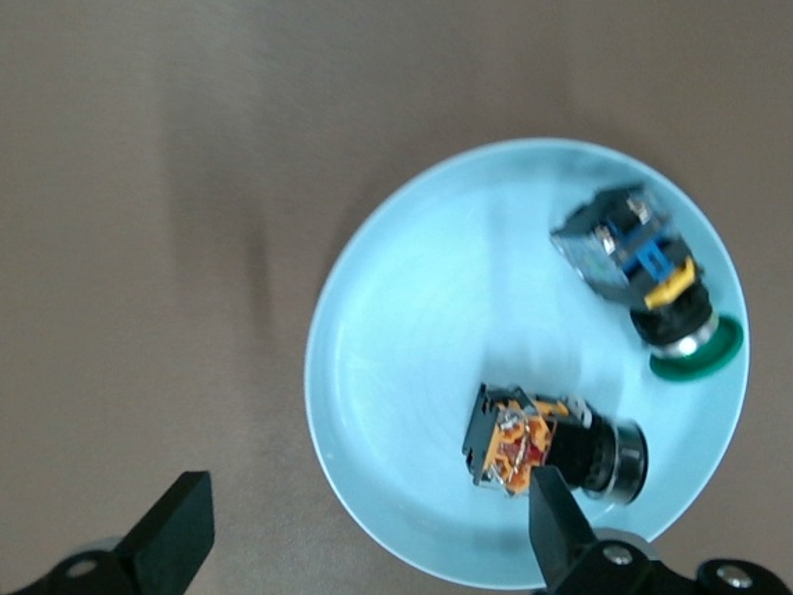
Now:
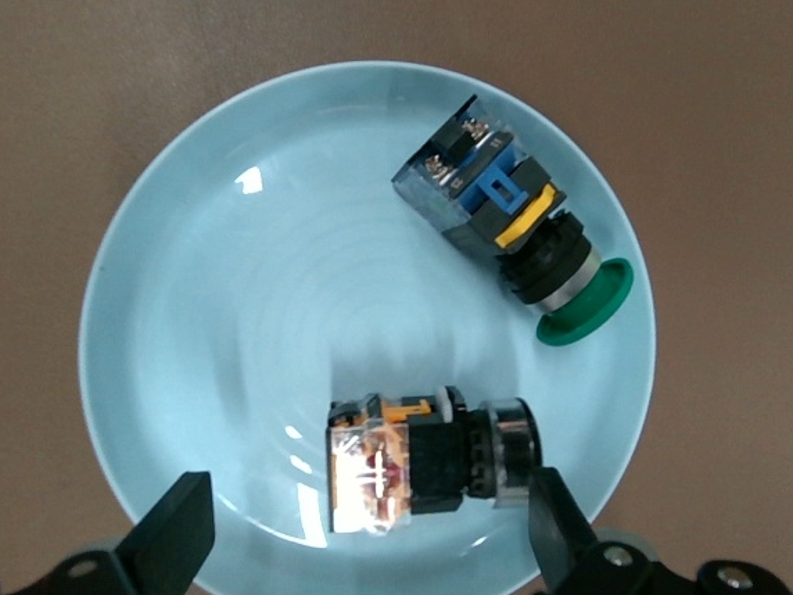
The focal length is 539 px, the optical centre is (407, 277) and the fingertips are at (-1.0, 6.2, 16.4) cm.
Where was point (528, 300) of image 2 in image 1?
[652, 342]
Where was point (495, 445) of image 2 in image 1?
[616, 456]
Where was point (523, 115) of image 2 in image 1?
[669, 194]
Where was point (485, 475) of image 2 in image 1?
[600, 473]
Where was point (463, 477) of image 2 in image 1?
[584, 471]
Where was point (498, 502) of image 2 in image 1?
[602, 496]
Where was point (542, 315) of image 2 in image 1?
[656, 354]
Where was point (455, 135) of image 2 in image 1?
[623, 214]
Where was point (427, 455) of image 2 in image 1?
[565, 447]
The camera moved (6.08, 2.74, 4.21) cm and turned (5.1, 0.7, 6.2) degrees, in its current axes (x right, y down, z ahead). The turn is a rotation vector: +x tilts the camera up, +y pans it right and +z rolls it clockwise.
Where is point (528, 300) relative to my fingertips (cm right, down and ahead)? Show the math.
Match in image 1: (652, 342)
Lens distortion: small
Corrected for the turn = (652, 342) rotated by (-5.1, -0.7, -6.2) degrees = (655, 364)
Shift in x = 655 - 528 = 127 px
Pixels from centre = 655 - 407 = 248 px
Depth = (focal length · move right - pixels from centre · move ahead) / shift = (539 · 6.08 - 248 · 4.21) / 127 = (3277.12 - 1044.08) / 127 = 2233.04 / 127 = 17.6 cm
Right of the camera = (x - centre x) · depth / focal length = (528 - 407) · 17.6 / 539 = 4.0 cm
Down from the camera = (y - centre y) · depth / focal length = (300 - 277) · 17.6 / 539 = 0.8 cm
Offset = (right, down, depth) - fingertips = (4.0, 0.8, 17.6) - (-1.0, 6.2, 16.4) = (5.0, -5.4, 1.2) cm
Between the fingers? no
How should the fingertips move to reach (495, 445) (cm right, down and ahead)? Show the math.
Match in image 1: (616, 456)
Lens distortion: small
Corrected for the turn = (616, 456) rotated by (-5.1, -0.7, -6.2) degrees = (636, 486)
Shift in x = 636 - 495 = 141 px
Pixels from centre = 636 - 407 = 229 px
Depth = (focal length · move right - pixels from centre · move ahead) / shift = (539 · 6.08 - 229 · 4.21) / 141 = (3277.12 - 964.09) / 141 = 2313.03 / 141 = 16.4 cm
Right of the camera = (x - centre x) · depth / focal length = (495 - 407) · 16.4 / 539 = 2.7 cm
Down from the camera = (y - centre y) · depth / focal length = (445 - 277) · 16.4 / 539 = 5.1 cm
Offset = (right, down, depth) - fingertips = (2.7, 5.1, 16.4) - (-1.0, 6.2, 16.4) = (3.7, -1.1, 0.0) cm
Between the fingers? maybe
